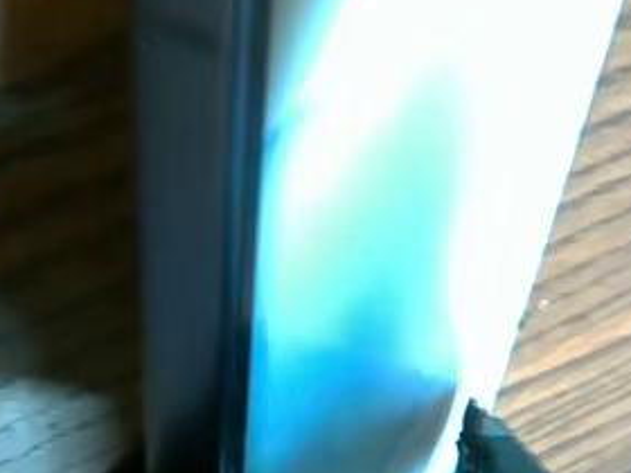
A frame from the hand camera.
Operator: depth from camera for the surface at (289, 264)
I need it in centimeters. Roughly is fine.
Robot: 9
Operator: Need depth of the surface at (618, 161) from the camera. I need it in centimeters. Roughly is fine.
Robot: 12
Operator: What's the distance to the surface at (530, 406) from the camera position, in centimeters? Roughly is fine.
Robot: 15
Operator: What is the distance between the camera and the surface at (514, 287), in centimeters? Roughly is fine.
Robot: 12
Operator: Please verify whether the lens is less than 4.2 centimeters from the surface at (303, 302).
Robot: No.
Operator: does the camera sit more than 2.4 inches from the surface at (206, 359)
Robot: Yes.
